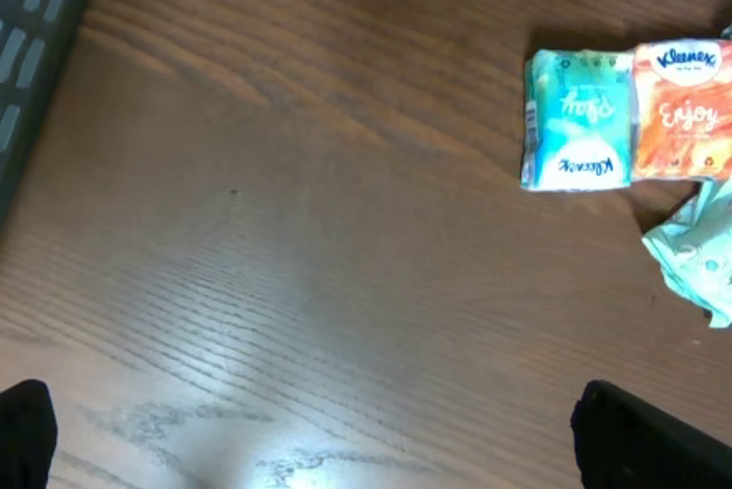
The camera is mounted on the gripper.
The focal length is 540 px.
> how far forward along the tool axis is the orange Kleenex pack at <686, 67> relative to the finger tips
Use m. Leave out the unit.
0.218
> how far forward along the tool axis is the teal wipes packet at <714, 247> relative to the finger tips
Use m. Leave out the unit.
0.178
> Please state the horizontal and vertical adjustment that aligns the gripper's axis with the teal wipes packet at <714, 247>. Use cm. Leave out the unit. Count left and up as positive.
-21.6, -6.4
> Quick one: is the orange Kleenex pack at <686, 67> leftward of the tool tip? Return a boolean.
false
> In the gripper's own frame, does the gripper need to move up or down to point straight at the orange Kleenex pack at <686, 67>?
up
